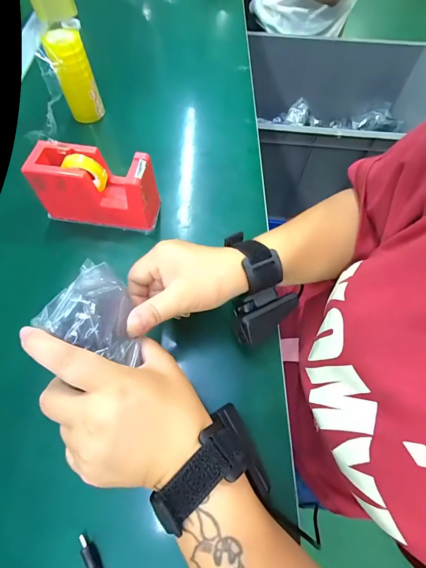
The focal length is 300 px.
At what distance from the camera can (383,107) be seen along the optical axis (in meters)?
0.905

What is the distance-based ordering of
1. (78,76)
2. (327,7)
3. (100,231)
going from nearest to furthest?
(100,231), (78,76), (327,7)

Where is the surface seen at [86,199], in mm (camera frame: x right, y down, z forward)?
(-139, -93, 326)

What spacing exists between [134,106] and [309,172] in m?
0.698

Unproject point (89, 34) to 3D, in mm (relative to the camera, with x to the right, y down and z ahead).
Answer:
(-347, -701, 829)

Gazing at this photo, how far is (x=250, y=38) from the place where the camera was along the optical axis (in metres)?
0.801

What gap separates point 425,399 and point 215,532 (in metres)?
0.145

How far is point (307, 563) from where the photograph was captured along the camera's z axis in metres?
0.191

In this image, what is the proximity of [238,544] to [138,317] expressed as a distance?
152 mm

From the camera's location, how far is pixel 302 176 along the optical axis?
72.3 cm

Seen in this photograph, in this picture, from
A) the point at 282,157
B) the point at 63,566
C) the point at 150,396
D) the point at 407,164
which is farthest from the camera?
the point at 282,157

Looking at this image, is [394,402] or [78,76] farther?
[78,76]

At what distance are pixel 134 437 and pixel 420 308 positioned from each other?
187 mm

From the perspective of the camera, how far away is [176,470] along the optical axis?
18.1cm

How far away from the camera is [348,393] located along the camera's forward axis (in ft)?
0.777

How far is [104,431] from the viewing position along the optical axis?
17.2 centimetres

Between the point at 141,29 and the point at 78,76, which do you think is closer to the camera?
the point at 78,76

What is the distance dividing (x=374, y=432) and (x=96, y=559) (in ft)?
0.729

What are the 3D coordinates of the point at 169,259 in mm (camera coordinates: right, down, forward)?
(-35, -19, 238)

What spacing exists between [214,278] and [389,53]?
944mm

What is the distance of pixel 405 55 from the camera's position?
78.7 centimetres

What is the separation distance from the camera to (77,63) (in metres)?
0.394

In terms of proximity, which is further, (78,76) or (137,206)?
(78,76)
